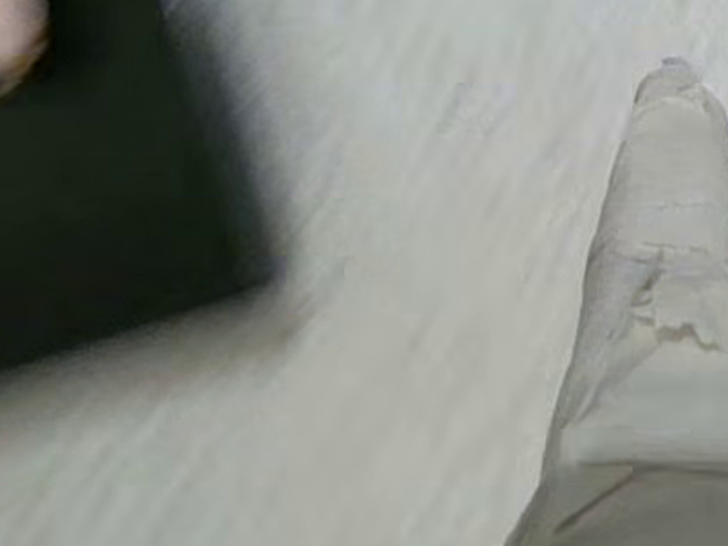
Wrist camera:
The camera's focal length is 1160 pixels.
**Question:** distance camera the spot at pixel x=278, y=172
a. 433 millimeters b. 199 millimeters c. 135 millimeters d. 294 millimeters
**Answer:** b

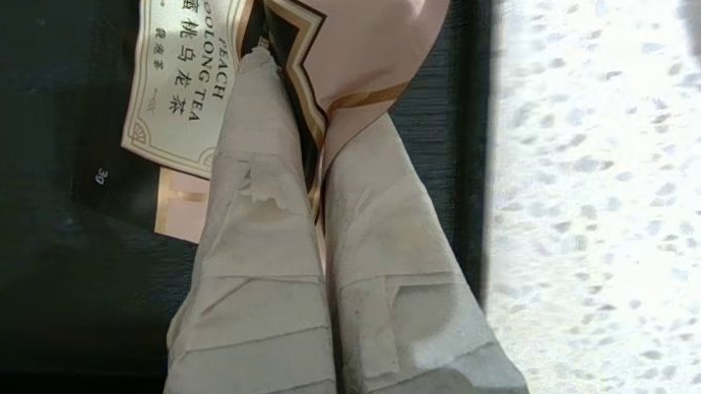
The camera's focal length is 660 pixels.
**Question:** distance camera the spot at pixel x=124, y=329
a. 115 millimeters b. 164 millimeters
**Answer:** b

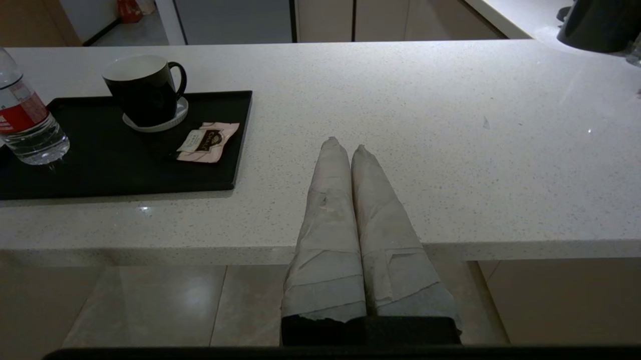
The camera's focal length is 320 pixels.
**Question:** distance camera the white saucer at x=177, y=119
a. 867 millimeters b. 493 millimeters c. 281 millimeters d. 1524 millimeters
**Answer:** b

